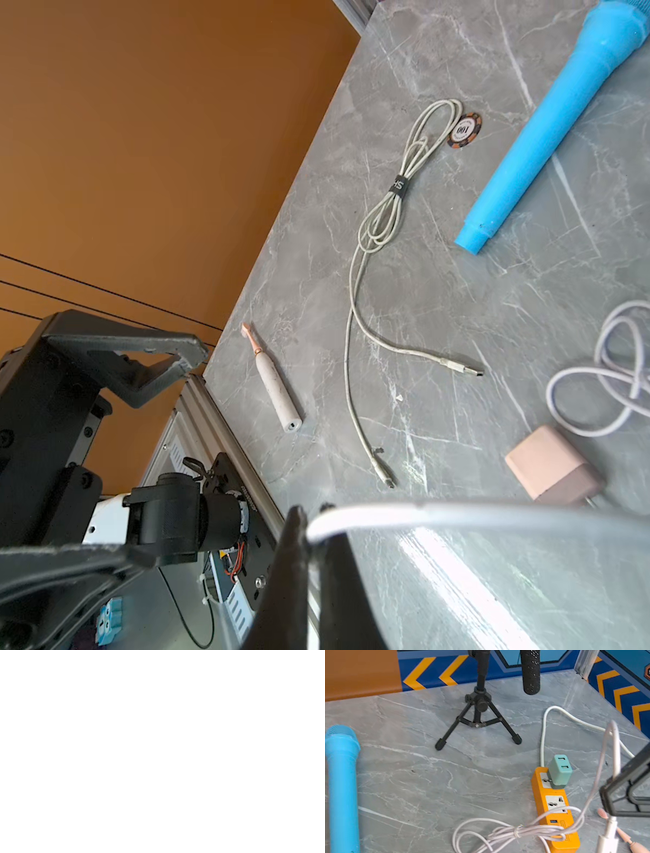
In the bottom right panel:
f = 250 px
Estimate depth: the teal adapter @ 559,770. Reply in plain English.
The camera is 40.8 cm from the teal adapter @ 559,770.
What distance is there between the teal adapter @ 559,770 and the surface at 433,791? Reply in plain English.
Roughly 21.5 cm.
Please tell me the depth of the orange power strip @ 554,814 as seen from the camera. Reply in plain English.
About 39.8 cm.
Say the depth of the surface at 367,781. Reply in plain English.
Roughly 43.9 cm.
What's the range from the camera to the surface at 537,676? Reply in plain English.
It's 54.0 cm away.
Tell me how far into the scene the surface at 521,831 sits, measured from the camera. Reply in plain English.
39.2 cm from the camera.
